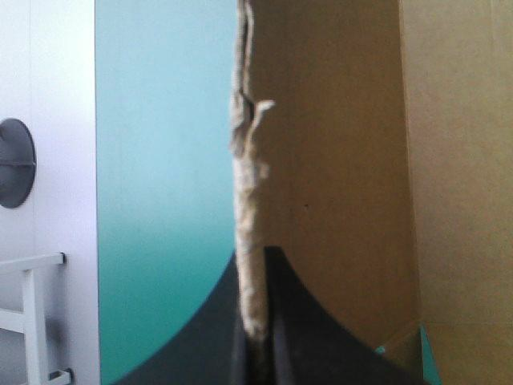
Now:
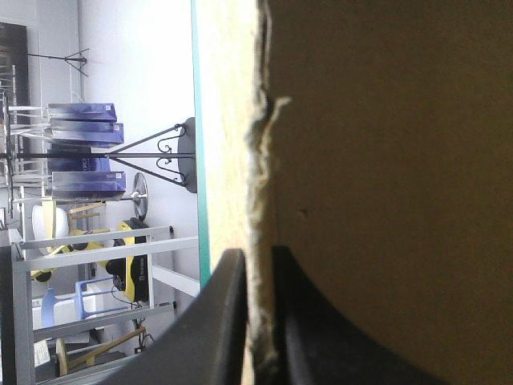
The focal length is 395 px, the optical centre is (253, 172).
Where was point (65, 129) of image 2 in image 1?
out of view
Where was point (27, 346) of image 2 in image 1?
out of view
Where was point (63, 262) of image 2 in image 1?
out of view
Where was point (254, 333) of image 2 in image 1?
moved
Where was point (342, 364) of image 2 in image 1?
on the gripper
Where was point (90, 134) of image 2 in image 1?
out of view
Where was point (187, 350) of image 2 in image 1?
on the gripper
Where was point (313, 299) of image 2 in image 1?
on the gripper
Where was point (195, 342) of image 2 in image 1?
on the gripper
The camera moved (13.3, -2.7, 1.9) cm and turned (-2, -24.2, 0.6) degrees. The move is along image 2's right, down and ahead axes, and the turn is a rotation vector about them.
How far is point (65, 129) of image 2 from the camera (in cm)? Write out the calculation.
In image 1: out of view, so can't triangulate
Depth by eye ≈ 216.7 cm
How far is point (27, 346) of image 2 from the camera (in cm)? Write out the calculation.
In image 1: out of view, so can't triangulate
Depth by eye ≈ 147.3 cm
